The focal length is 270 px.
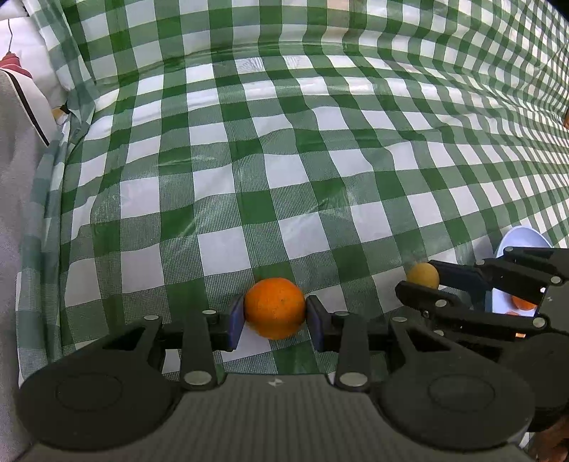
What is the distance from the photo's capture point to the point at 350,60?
293 millimetres

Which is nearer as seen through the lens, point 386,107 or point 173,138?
point 173,138

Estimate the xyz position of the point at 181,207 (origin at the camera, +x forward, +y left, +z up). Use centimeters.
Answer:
(18.8, 7.2, 2.2)

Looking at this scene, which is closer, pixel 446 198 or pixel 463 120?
pixel 446 198

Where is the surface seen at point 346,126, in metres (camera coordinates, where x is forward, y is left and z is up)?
(0.241, -0.068, 0.110)

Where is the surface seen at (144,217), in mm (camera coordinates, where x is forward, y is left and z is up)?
(180, 100, 15)

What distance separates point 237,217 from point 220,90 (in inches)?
6.23

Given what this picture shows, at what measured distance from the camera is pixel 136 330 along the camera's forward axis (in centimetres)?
8.2

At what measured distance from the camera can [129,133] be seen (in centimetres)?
21.8

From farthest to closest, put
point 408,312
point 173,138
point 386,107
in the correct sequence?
1. point 386,107
2. point 173,138
3. point 408,312

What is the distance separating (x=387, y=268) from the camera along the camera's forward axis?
0.194 metres

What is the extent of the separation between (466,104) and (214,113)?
370 mm

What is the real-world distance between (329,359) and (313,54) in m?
0.350

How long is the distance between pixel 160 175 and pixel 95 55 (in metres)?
0.205

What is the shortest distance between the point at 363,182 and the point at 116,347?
211mm

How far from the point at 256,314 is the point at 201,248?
0.221 feet

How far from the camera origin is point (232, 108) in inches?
9.37

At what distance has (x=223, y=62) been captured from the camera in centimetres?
27.0

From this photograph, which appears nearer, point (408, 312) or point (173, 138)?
point (408, 312)

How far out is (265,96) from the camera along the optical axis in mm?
248

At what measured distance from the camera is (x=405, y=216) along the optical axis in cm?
21.2

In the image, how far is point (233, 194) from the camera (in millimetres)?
197

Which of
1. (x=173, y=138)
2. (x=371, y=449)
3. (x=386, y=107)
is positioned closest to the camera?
(x=371, y=449)
